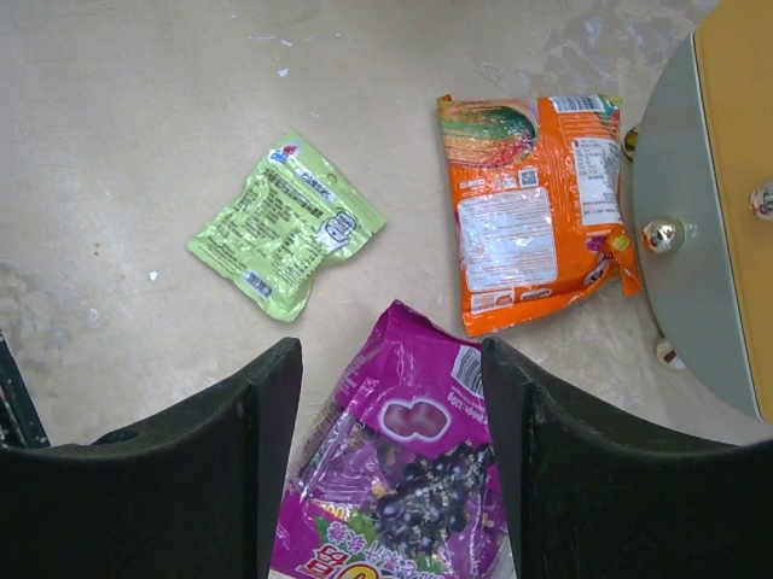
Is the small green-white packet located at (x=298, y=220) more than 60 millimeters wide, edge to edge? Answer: yes
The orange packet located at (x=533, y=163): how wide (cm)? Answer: 10.5 centimeters
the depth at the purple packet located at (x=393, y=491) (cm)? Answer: 25.4 centimeters
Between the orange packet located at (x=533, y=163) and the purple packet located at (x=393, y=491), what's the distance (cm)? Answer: 21.9 centimeters
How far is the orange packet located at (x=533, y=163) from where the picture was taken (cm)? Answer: 30.9 centimeters
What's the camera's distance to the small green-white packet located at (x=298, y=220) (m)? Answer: 0.308 meters
